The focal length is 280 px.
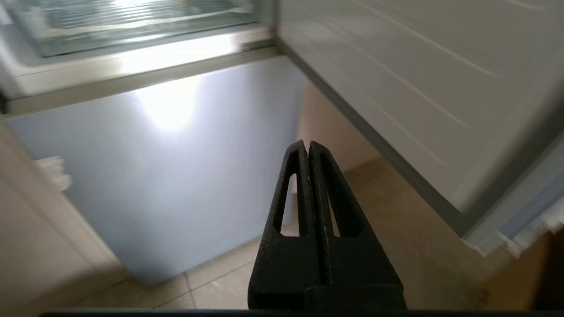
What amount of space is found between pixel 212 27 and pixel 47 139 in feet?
1.323

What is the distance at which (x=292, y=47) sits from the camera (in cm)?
64.2

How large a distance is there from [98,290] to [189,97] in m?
0.892

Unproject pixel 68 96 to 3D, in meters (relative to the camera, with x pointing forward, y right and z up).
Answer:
(0.543, -0.397, 0.111)

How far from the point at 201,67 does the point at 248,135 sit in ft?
0.737

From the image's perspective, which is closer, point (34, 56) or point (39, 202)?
point (34, 56)

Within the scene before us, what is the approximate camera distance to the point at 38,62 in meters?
0.528

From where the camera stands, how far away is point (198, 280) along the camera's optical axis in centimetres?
108.0

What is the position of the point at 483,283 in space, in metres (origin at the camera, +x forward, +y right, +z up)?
(1.072, 0.772, -0.487)

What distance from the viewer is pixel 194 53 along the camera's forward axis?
0.645m

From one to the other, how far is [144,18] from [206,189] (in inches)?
18.15

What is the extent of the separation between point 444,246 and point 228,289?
891 millimetres

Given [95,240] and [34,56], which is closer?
[34,56]

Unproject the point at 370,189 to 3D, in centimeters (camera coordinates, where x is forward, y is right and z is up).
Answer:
(137.1, 43.3, -16.4)

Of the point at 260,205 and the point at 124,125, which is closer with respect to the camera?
the point at 124,125

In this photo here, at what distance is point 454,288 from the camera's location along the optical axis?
41.78 inches

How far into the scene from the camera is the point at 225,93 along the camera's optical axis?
67.1 cm

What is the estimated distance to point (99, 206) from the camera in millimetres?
705

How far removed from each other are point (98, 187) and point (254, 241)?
0.658 meters

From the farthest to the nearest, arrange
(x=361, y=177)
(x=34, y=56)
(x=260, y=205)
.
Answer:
(x=361, y=177), (x=260, y=205), (x=34, y=56)

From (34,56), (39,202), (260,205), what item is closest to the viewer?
(34,56)

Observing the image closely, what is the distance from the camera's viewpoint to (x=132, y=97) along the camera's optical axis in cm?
57.5

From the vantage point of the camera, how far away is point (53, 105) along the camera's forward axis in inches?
20.66
